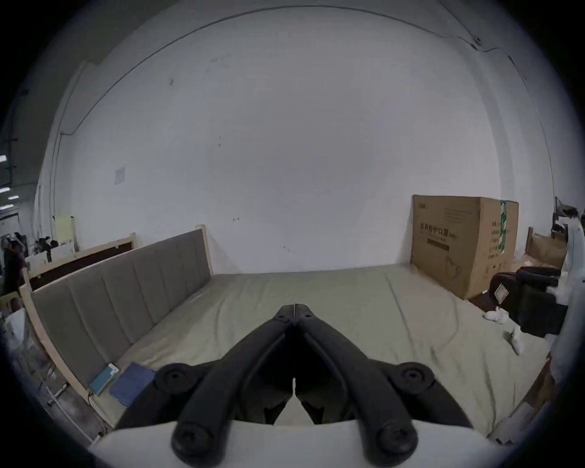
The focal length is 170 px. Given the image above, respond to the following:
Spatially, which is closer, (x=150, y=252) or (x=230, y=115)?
(x=150, y=252)

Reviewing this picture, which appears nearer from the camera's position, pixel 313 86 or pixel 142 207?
pixel 313 86

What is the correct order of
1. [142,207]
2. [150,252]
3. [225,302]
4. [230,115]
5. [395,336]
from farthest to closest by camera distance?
[142,207], [230,115], [225,302], [150,252], [395,336]

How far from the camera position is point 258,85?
3.016 ft

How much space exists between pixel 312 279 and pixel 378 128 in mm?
1090

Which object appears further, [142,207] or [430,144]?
[142,207]

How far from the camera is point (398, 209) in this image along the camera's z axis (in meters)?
1.04

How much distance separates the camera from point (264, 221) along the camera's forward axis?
1120 mm

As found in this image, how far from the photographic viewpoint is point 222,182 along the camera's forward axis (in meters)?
1.09

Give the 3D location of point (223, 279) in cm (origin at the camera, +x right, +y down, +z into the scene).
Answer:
(-47.0, 30.3, 109.9)

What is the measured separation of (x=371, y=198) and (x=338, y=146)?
1.308 ft

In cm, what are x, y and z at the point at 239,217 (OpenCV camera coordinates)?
(-36.2, -11.5, 112.8)

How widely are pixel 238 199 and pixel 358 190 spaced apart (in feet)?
2.57

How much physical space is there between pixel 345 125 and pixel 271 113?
1.605 feet

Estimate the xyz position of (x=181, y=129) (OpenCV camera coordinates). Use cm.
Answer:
(-87.1, -82.5, 101.5)

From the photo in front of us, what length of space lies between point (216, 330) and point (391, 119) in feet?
5.18

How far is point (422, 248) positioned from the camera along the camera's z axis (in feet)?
3.12

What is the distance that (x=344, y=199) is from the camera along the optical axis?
1.06 m

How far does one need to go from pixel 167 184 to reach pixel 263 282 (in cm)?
107.4

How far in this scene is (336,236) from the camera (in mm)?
1104

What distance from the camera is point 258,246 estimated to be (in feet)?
3.79

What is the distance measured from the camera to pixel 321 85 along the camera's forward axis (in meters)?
0.89

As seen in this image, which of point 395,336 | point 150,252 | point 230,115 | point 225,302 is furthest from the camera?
point 230,115
